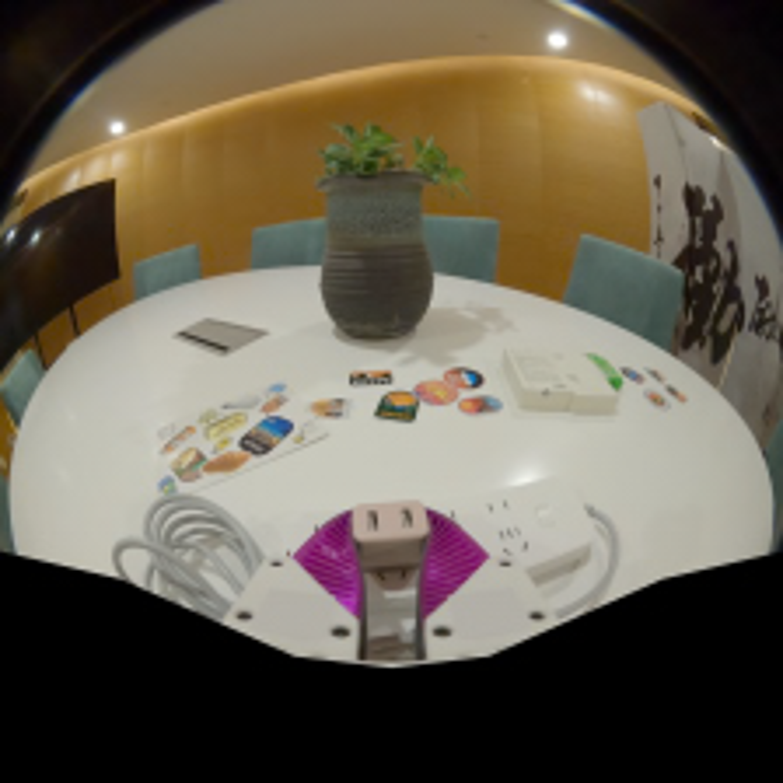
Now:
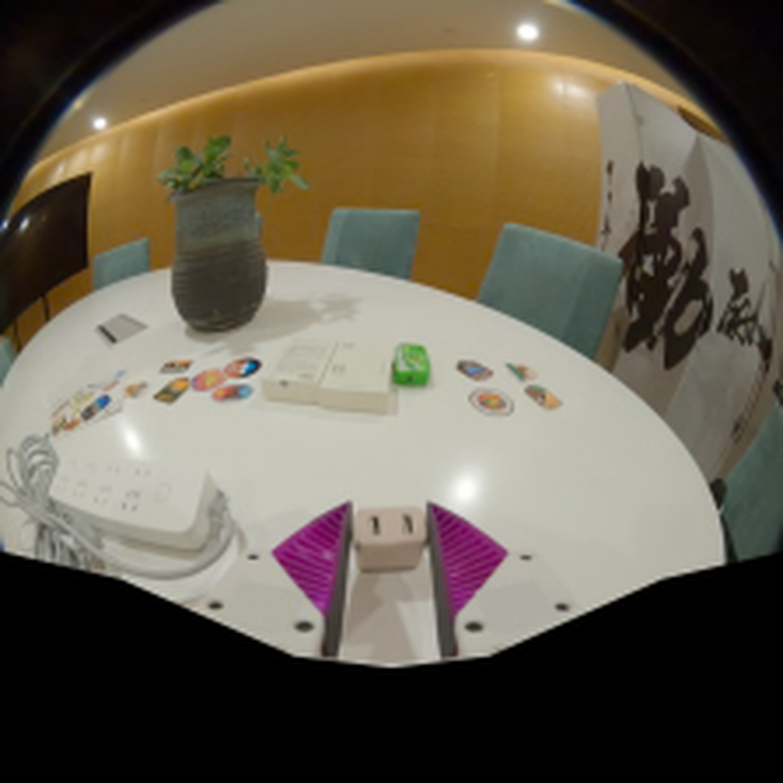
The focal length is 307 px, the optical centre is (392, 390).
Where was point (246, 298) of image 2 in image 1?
[424, 305]
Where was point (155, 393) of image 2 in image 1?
[373, 410]
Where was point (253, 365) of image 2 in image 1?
[473, 375]
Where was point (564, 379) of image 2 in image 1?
[679, 379]
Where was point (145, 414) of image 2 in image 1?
[378, 436]
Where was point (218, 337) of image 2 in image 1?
[394, 345]
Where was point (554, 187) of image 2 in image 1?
[596, 192]
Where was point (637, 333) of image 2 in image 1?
[692, 334]
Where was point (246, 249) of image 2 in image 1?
[423, 253]
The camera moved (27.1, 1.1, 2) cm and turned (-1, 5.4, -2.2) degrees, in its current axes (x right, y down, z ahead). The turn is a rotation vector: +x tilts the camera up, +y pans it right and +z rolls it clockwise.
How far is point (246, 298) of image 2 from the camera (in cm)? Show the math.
Same point in image 1: (424, 305)
Lens distortion: too large to triangulate
Depth by eye: about 48.2 cm
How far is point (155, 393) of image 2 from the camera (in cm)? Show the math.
Same point in image 1: (373, 410)
Lens distortion: too large to triangulate
Depth by eye: about 33.1 cm
